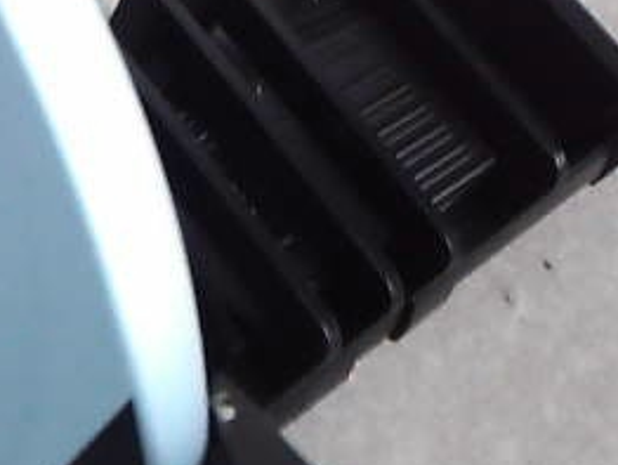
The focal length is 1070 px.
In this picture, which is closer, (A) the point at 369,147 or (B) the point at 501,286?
(A) the point at 369,147

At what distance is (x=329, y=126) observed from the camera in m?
0.278

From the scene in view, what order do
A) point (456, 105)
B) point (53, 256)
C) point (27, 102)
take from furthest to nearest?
point (456, 105)
point (53, 256)
point (27, 102)

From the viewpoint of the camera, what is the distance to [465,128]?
0.321 meters

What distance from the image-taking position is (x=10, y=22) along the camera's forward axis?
8.6cm

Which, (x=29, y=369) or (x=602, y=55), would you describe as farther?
(x=602, y=55)

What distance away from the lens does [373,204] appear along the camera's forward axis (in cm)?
27.5

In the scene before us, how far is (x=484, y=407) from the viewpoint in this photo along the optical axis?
35.0 centimetres

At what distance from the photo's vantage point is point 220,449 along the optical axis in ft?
0.360

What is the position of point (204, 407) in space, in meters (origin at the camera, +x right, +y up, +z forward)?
(-0.011, -0.018, 0.108)

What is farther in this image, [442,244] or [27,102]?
[442,244]

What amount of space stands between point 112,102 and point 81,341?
0.037 m

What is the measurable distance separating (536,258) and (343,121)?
138 millimetres

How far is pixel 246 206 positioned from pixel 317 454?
98 mm

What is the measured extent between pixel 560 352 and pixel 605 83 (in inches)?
3.84

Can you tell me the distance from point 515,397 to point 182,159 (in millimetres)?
157

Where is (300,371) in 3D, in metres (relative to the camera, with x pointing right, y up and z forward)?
(-0.002, -0.033, 0.253)

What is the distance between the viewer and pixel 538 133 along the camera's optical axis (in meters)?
0.307

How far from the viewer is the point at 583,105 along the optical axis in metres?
0.397

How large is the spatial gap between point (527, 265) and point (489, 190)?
0.238 feet

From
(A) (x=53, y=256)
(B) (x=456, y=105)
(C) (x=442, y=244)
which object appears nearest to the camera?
(A) (x=53, y=256)

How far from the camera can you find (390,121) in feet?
1.033

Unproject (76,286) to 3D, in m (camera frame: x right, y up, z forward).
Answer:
(-0.026, -0.006, 0.118)
